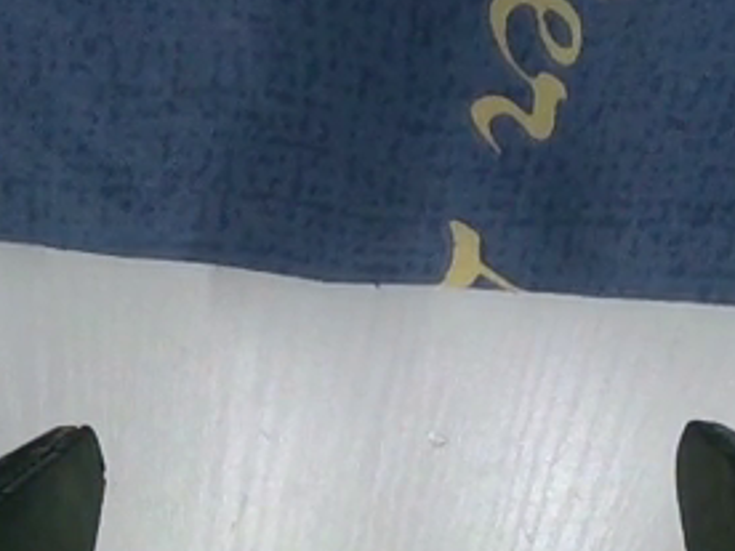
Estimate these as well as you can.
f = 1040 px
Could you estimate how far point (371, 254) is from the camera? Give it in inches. 6 in
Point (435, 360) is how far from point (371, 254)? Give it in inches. 1 in
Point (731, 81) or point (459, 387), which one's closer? point (731, 81)
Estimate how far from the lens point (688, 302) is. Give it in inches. 7 in
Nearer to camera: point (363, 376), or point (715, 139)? point (715, 139)
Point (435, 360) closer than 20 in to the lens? yes
